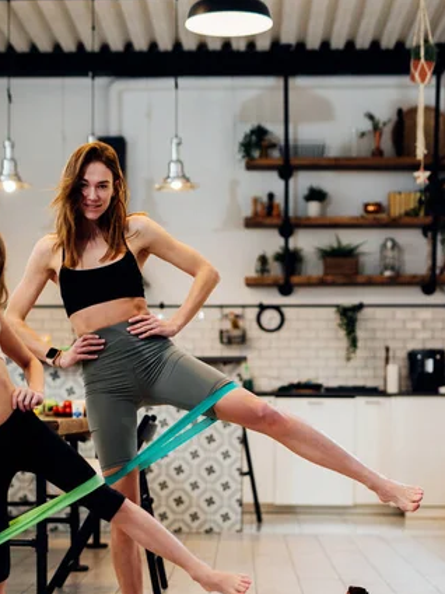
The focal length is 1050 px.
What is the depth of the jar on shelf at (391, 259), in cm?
905.5
